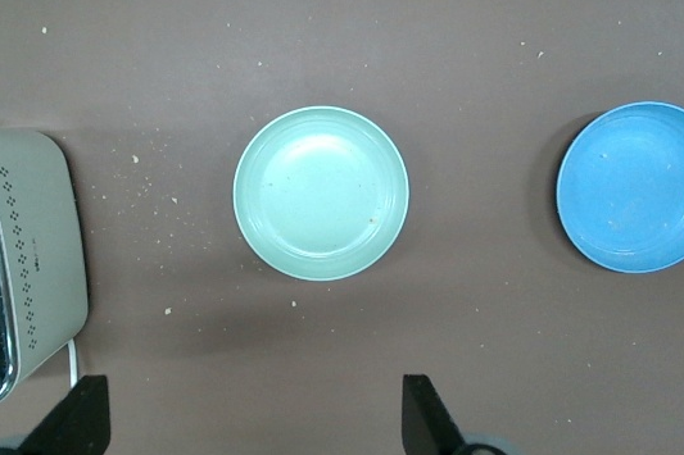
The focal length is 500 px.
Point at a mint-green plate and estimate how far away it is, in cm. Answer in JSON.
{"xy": [320, 182], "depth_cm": 57.8}
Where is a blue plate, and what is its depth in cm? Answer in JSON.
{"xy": [625, 191], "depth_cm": 57.8}
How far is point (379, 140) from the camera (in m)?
0.561
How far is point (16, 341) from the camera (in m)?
0.426
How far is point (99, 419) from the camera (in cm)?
14.3
